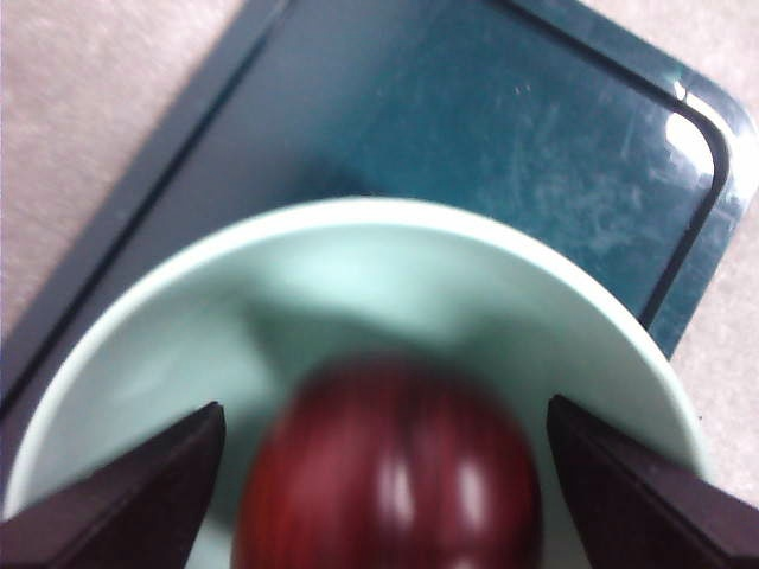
Query: In the picture from the camera on the wrist, what's the up/down difference between the pale green bowl at (357, 279) and the gripper's direction line? In m, please.
Result: up by 0.025 meters
Query: Along the direction of approach, how far does the pale green bowl at (357, 279) lie ahead of the tips? In m, please.
Result: about 0.022 meters
Query: Sideways, where's the pale green bowl at (357, 279) compared to the fingertips? In m, please.
Result: left by 0.009 meters
